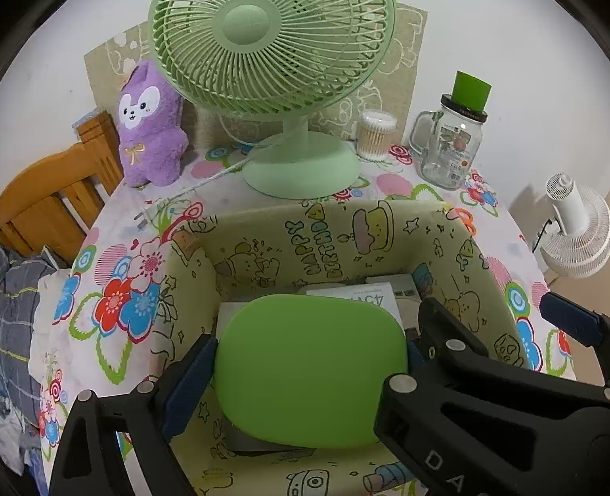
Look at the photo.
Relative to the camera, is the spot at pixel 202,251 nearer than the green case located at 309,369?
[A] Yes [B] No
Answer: B
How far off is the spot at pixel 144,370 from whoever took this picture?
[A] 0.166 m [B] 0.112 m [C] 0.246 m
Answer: A
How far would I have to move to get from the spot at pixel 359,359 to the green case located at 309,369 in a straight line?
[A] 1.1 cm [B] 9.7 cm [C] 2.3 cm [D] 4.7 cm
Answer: C
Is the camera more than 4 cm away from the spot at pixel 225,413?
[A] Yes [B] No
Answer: A
